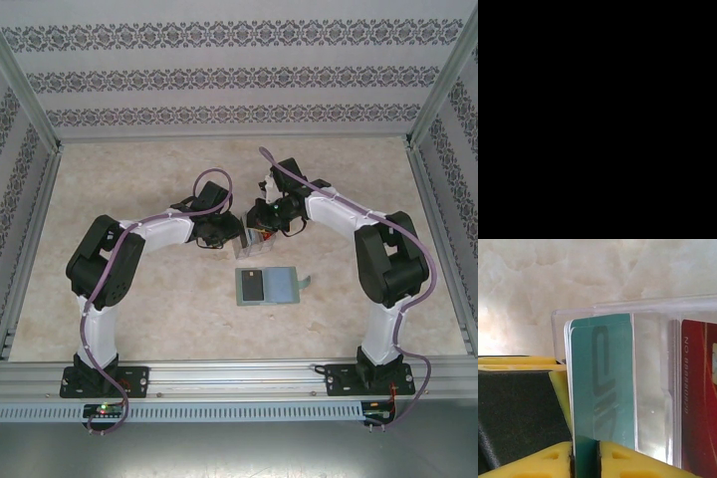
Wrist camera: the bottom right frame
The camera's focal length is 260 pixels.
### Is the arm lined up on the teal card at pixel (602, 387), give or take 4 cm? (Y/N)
Y

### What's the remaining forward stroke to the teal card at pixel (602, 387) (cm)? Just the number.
1.2

